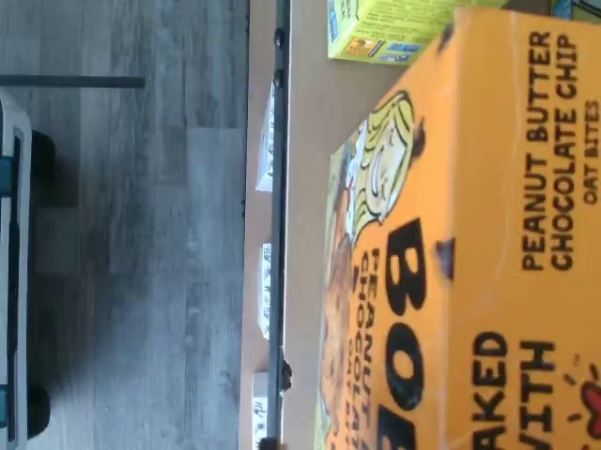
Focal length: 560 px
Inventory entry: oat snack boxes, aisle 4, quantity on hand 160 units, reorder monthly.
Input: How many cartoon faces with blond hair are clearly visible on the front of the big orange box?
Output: One
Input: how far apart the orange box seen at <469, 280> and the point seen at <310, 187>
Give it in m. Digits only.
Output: 0.155
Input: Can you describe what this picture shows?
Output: A large orange box of peanut butter chocolate chip oat bites fills the right side, near a tan surface with a yellow box on it, a dark rail along its edge and a grey plank floor on the left.
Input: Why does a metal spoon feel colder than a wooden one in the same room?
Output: Metal conducts heat away from your hand faster than wood does.
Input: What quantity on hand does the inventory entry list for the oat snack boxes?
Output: 160 units
